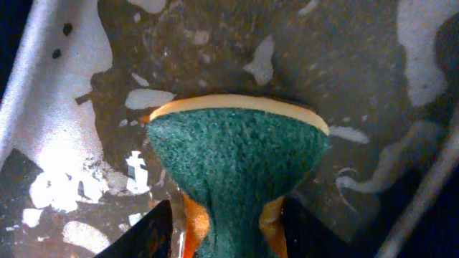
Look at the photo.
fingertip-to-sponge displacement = right by 0.4 cm, up by 3.3 cm, back by 0.3 cm
